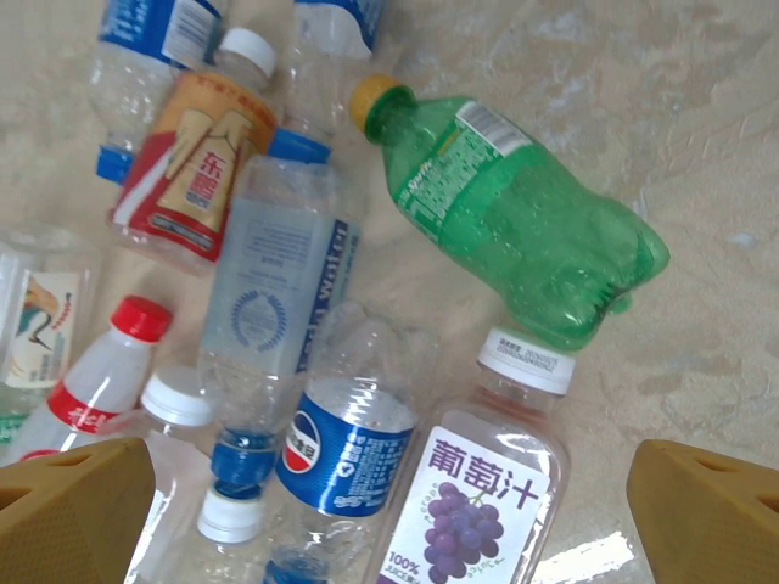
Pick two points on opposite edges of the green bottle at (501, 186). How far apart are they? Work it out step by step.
True span ≈ 5.8 cm
Endpoints: (443, 249), (541, 144)
Apparent span = √((541 − 443)² + (249 − 144)²) = 144 px
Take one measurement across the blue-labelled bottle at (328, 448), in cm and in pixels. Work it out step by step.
True span ≈ 5.2 cm
Endpoints: (286, 435), (396, 470)
Apparent span = √((396 − 286)² + (470 − 435)²) = 115 px
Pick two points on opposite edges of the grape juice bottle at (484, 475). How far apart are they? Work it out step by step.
True span ≈ 6.3 cm
Endpoints: (416, 449), (559, 504)
Apparent span = √((559 − 416)² + (504 − 449)²) = 153 px
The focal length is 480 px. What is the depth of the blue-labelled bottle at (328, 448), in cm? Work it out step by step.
Distance from the camera = focal length × true span ÷ apparent span = 480 × 5.2 ÷ 115 = 21.7 cm
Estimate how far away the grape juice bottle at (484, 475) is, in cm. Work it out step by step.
Distance from the camera = focal length × true span ÷ apparent span = 480 × 6.3 ÷ 153 = 19.8 cm
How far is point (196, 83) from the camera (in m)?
0.239
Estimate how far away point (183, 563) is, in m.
0.266
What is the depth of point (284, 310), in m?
0.218
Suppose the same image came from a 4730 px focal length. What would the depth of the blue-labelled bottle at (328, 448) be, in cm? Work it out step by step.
Distance from the camera = focal length × true span ÷ apparent span = 4730 × 5.2 ÷ 115 = 213.9 cm
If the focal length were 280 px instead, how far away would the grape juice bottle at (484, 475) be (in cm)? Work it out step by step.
Distance from the camera = focal length × true span ÷ apparent span = 280 × 6.3 ÷ 153 = 11.5 cm
